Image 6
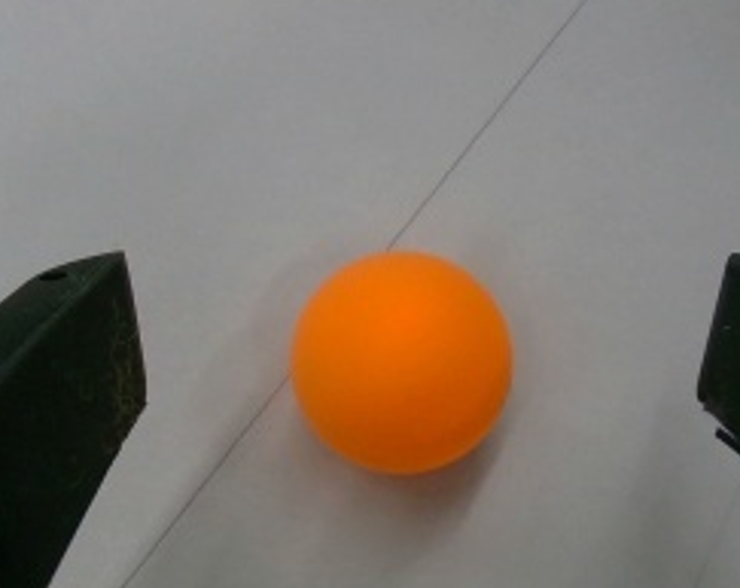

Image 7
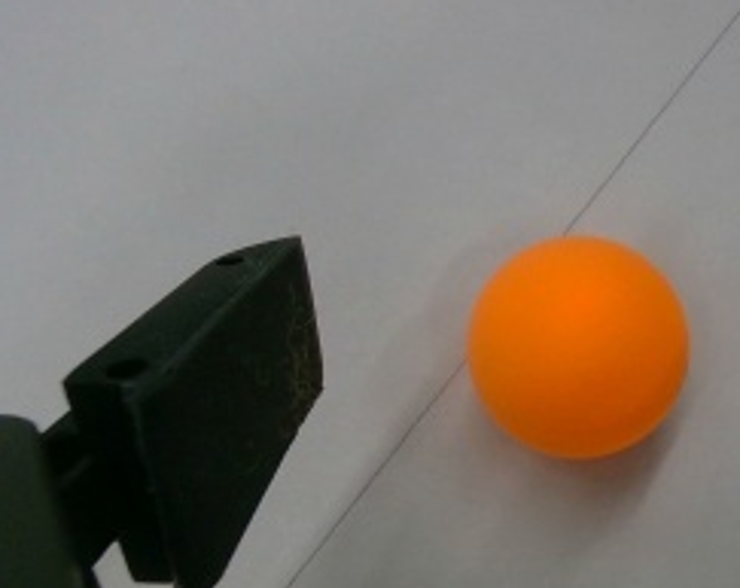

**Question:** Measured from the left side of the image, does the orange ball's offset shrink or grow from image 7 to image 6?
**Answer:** shrink

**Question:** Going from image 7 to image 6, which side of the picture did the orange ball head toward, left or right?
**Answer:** left

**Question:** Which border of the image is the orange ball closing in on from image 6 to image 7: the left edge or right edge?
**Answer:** right edge

